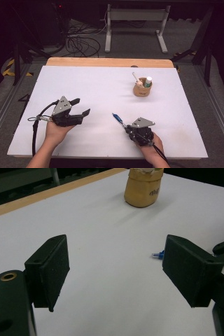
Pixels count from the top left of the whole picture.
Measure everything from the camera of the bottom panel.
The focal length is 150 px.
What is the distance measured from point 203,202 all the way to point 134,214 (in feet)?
0.621

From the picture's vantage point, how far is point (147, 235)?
28.4 centimetres

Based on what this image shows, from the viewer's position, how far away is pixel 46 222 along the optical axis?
30.7 centimetres

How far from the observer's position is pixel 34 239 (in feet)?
0.876

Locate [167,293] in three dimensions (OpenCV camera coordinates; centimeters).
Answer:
(7.2, 5.4, 19.9)

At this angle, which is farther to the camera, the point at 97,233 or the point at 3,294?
the point at 97,233

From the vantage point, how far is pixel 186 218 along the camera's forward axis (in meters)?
0.331

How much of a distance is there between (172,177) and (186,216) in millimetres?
254

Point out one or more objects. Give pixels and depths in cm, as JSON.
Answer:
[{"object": "holder", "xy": [143, 189], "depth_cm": 32.8}]

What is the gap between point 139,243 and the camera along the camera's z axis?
0.875ft

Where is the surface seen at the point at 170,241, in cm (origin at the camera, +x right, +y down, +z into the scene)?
(3.9, -0.7, 10.4)

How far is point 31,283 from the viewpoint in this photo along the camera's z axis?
0.073m

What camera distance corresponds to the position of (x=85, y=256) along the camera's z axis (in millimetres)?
241

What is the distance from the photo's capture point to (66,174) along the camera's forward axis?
2.215 metres

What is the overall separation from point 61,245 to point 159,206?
1.064 feet

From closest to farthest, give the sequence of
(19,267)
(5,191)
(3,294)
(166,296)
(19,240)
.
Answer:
(3,294)
(166,296)
(19,267)
(19,240)
(5,191)

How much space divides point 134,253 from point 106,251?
0.150 ft

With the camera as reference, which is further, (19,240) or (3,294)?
(19,240)
